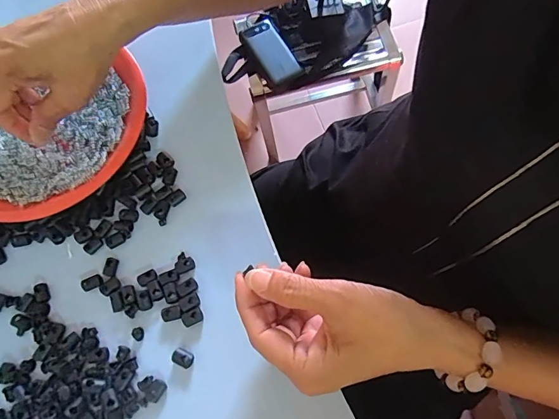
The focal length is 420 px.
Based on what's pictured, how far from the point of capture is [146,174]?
0.371m

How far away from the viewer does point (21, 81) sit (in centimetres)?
31.8

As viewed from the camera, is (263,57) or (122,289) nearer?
(122,289)

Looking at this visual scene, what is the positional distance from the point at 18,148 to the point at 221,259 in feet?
0.707

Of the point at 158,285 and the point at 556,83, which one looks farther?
the point at 158,285

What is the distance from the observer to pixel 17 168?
37.5 cm

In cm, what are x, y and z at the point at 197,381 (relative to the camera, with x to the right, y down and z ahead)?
(-6.0, 12.6, 30.8)

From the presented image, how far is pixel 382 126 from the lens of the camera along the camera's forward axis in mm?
480

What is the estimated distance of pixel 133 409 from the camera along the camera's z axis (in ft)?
1.001

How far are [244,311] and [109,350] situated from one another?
12.4 cm

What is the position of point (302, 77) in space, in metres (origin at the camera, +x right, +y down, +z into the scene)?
(0.045, -0.259, 0.830)

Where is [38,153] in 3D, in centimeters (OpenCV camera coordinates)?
(-21.6, -5.0, 37.9)

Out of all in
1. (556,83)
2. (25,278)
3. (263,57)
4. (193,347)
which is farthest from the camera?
(263,57)

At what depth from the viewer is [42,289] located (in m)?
0.344

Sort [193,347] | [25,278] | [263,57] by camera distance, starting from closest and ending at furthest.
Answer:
[193,347], [25,278], [263,57]

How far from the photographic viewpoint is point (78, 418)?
30.2 cm

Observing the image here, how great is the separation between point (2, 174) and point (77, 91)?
113mm

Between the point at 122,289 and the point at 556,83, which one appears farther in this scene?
the point at 122,289

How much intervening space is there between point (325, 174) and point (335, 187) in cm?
3.8

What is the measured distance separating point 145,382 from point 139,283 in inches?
2.93

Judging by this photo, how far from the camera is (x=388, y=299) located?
0.838 feet

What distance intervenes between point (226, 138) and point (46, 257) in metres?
0.184

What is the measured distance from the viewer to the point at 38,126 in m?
0.347
